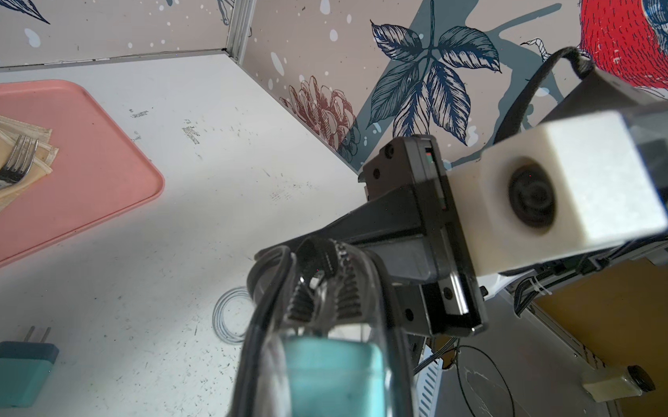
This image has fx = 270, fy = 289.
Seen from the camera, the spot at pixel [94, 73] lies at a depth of 482 mm.
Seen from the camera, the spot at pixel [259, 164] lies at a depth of 554 mm.
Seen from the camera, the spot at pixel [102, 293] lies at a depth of 303 mm.
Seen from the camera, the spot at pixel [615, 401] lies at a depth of 649 mm.
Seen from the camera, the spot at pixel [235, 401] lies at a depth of 55 mm.
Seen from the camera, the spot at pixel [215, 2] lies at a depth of 672 mm.
